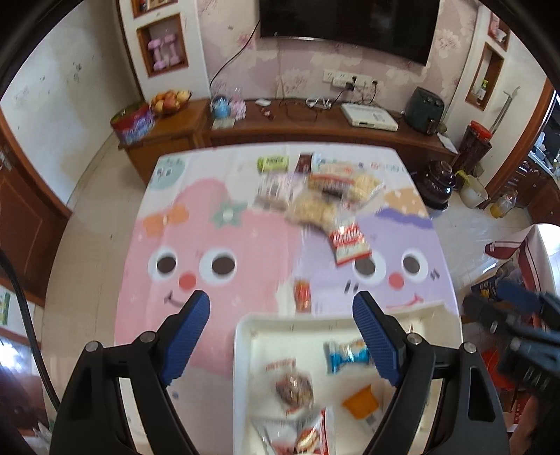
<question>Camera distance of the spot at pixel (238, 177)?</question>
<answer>It's roughly 0.450 m from the lens.</answer>
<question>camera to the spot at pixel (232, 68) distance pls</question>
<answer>Roughly 1.011 m.</answer>
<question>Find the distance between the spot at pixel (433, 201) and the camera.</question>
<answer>The depth is 1.111 m.</answer>
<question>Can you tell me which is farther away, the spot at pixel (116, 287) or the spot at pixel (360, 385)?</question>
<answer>It's the spot at pixel (116, 287).</answer>
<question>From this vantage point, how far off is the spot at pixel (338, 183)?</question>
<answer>Roughly 0.365 m.</answer>
